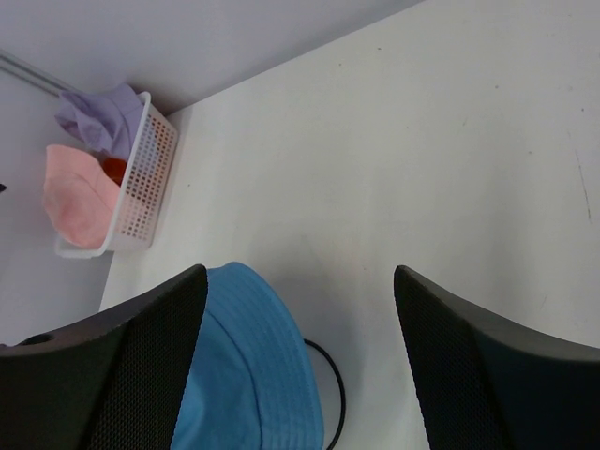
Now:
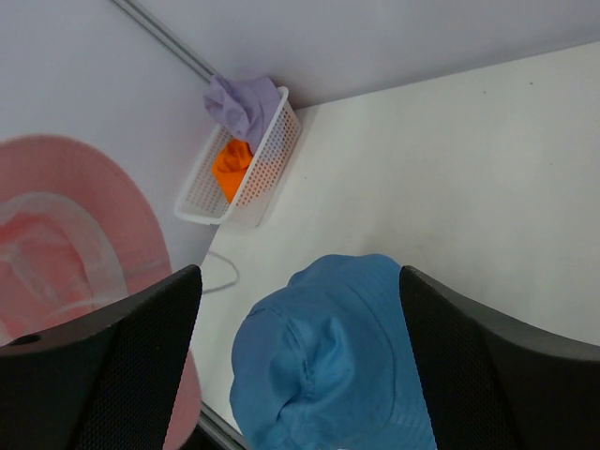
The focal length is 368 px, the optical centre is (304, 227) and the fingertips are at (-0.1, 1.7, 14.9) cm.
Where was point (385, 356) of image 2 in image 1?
[242, 380]
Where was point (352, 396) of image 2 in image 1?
[207, 437]
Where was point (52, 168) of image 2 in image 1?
out of view
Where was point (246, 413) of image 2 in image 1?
out of view
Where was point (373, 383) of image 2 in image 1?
[232, 416]
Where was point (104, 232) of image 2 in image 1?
out of view
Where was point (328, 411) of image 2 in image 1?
out of view
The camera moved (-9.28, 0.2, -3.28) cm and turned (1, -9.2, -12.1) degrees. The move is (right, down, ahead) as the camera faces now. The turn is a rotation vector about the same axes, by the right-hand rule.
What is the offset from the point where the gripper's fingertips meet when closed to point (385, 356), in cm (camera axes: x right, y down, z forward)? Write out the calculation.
Same point in image 1: (242, 380)
Lens distortion: small
Without the rotation = (242, 380) rotated by (-1, 9.2, 12.1) degrees = (270, 374)
Disparity in x = 270 - 385 = -115 px
Pixels from centre = 270 - 304 = -34 px
Depth = (focal length · move right - pixels from centre · move ahead) / disparity = (368 · (-9.28) - (-34) · (-3.28)) / (-115) = (-3415.04 - 111.52) / (-115) = -3526.56 / (-115) = 30.7 cm
Right of the camera = (x - centre x) · depth / focal length = (385 - 304) · 30.7 / 368 = 6.8 cm
Down from the camera = (y - centre y) · depth / focal length = (356 - 227) · 30.7 / 368 = 10.8 cm
From the fingertips = (right, down, depth) - fingertips = (6.8, 10.8, 30.7) - (-0.1, 1.7, 14.9) = (6.9, 9.1, 15.8) cm
If I closed now, would that point be between the fingertips? no
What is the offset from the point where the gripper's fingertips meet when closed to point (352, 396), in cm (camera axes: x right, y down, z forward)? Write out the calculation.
Same point in image 1: (207, 437)
Lens distortion: small
Without the rotation = (207, 437) rotated by (-1, 9.2, 12.1) degrees = (226, 419)
Disparity in x = 226 - 352 = -126 px
Pixels from centre = 226 - 304 = -78 px
Depth = (focal length · move right - pixels from centre · move ahead) / disparity = (368 · (-9.28) - (-78) · (-3.28)) / (-126) = (-3415.04 - 255.84) / (-126) = -3670.88 / (-126) = 29.1 cm
Right of the camera = (x - centre x) · depth / focal length = (352 - 304) · 29.1 / 368 = 3.8 cm
Down from the camera = (y - centre y) · depth / focal length = (396 - 227) · 29.1 / 368 = 13.4 cm
From the fingertips = (right, down, depth) - fingertips = (3.8, 13.4, 29.1) - (-0.1, 1.7, 14.9) = (3.9, 11.7, 14.2) cm
If I closed now, would that point be between the fingertips? no
